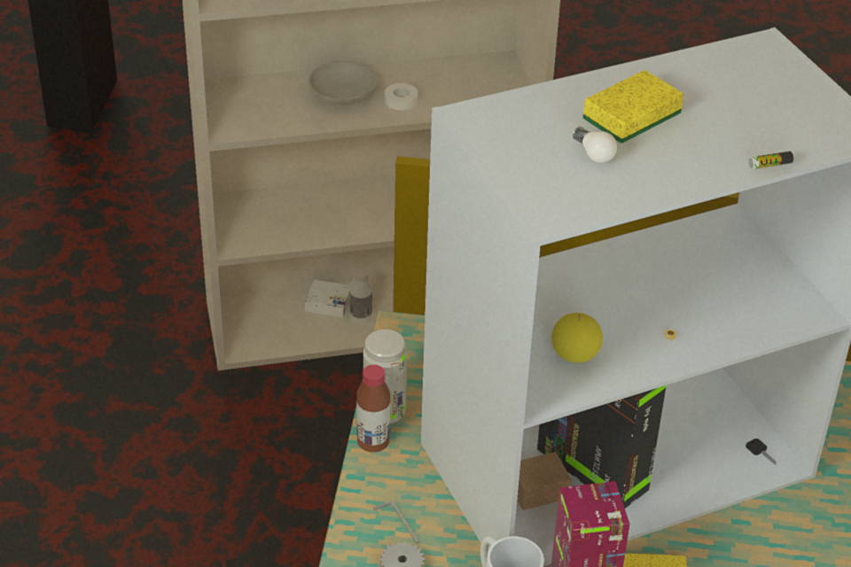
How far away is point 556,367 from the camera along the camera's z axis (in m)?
2.060

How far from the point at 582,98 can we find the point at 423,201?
743 mm

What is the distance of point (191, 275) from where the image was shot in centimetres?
373.0

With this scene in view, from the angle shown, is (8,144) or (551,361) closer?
(551,361)

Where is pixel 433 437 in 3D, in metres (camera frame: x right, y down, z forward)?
(0.010, 0.212, 2.297)

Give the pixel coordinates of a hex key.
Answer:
[400, 516]

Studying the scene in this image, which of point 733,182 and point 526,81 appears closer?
point 733,182

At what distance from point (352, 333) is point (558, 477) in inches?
54.16

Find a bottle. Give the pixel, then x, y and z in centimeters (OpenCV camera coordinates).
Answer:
(373,410), at (-7.1, 17.4, 228.6)

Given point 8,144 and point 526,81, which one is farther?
point 8,144

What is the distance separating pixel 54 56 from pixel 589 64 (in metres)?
1.389

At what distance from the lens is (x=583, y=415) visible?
2.221 metres

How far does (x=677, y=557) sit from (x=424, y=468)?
37.5cm

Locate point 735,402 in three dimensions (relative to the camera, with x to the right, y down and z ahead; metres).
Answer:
(0.450, 0.173, 2.424)

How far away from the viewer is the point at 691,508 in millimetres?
2266

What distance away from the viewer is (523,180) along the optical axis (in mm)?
1878

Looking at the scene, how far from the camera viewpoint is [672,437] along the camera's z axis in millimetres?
2368

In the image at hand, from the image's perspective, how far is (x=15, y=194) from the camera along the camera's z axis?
393.4 centimetres

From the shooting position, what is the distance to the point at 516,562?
2111 millimetres
